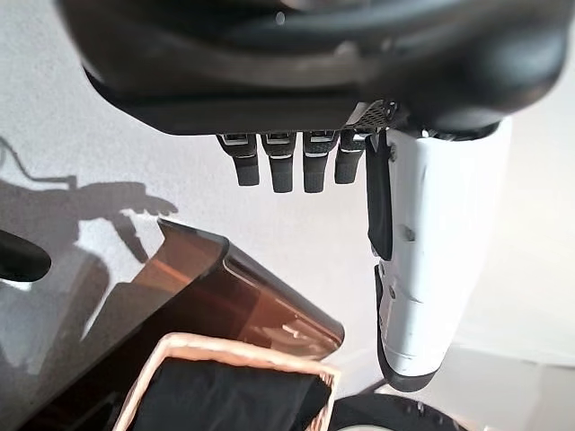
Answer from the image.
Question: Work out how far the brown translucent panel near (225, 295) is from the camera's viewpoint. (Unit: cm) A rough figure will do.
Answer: About 34 cm.

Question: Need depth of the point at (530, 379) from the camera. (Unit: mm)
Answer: About 1059 mm.

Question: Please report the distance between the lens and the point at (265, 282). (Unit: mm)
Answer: About 352 mm.

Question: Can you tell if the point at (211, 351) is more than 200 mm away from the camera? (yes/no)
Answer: Yes.

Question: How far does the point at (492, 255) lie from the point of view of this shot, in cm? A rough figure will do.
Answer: About 118 cm.

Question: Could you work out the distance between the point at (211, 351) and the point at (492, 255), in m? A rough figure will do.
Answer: About 1.29 m.

